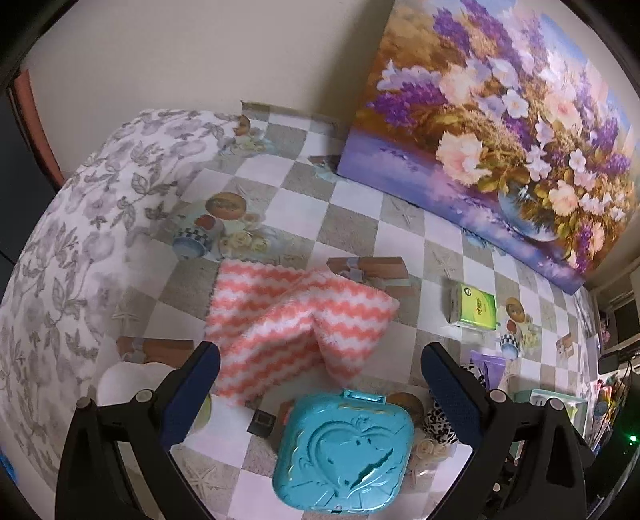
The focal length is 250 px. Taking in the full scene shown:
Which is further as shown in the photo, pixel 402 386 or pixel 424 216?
pixel 424 216

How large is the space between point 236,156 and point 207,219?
12.2 centimetres

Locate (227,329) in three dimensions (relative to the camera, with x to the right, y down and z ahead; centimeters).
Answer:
(-8.3, 4.9, 20.8)

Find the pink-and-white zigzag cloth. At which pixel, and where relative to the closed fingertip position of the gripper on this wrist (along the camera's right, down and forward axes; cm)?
(296,319), offset (-1.8, 0.1, 6.0)

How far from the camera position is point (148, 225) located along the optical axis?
0.246 meters

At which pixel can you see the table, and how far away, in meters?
(360,224), 0.296 meters

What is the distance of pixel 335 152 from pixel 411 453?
0.409m

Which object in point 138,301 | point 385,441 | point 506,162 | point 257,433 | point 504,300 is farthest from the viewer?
point 504,300

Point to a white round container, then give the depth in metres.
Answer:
(124, 380), 0.094 metres

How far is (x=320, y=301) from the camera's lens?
0.185 metres

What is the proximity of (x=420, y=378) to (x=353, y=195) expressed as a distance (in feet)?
0.791

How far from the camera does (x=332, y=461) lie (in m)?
0.110

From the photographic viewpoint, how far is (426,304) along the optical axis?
0.264 metres

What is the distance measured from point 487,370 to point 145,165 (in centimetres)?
53.7

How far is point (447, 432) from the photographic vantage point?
7.06 inches

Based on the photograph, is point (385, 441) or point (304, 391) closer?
point (385, 441)

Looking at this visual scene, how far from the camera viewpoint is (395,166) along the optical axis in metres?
0.295

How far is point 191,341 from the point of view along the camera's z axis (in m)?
0.205

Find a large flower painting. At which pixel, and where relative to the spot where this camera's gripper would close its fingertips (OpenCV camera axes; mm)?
[495,132], offset (230, -220, 85)

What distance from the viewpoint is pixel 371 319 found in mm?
192

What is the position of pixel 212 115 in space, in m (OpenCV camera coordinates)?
(-0.201, -0.302, 0.359)
